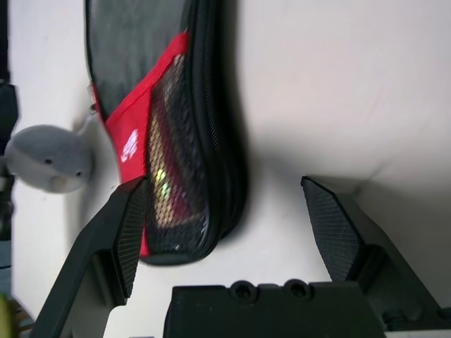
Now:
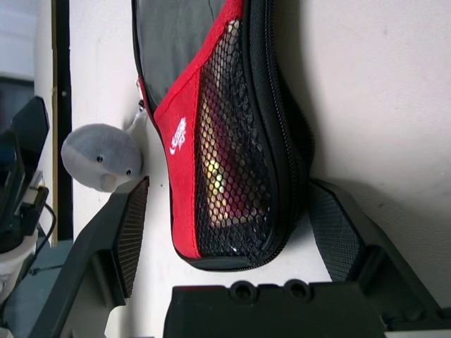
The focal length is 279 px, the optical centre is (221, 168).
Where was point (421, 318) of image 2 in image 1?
on the gripper
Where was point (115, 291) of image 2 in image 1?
on the gripper
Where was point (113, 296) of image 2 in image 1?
on the gripper
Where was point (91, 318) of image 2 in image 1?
on the gripper
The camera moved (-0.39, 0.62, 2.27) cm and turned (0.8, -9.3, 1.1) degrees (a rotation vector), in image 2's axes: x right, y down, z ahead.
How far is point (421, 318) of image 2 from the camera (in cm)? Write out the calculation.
Same point in image 1: it moves with the camera, so can't triangulate
Depth ≈ 6.6 cm
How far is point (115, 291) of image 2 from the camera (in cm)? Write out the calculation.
Same point in image 1: it moves with the camera, so can't triangulate
Depth ≈ 8.6 cm
